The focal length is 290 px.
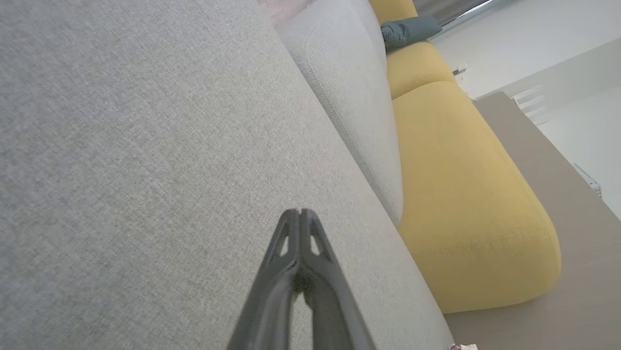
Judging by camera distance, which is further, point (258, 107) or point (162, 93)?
point (258, 107)

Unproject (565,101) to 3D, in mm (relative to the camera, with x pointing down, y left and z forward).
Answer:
(-428, -1491, 1724)

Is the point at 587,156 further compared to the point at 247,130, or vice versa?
the point at 587,156

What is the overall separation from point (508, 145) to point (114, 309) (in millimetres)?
1603

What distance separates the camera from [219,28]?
0.847 ft

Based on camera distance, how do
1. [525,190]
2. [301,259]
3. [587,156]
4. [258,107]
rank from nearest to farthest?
[301,259], [258,107], [525,190], [587,156]

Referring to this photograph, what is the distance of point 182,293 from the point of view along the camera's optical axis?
0.142 m

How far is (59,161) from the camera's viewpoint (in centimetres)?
11.7

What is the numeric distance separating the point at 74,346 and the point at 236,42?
0.255 meters

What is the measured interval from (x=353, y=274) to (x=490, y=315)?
2.623 feet

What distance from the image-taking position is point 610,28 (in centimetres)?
163.0

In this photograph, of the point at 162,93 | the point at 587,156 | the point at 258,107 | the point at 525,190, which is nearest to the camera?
the point at 162,93

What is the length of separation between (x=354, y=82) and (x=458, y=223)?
1.499 feet

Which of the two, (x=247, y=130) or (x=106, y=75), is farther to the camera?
(x=247, y=130)

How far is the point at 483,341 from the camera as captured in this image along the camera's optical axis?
2.610 feet

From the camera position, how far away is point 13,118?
0.109 m

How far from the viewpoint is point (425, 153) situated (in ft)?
3.599

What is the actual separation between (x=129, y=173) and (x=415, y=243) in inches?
31.03

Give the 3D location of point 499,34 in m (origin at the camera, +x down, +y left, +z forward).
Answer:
(-1.101, -1.484, 2.348)

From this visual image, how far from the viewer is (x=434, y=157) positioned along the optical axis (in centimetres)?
105.0

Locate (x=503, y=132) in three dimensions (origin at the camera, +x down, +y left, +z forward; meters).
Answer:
(-0.209, -0.944, 1.454)

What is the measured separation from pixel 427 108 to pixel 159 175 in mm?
1394

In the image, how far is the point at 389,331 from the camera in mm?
318
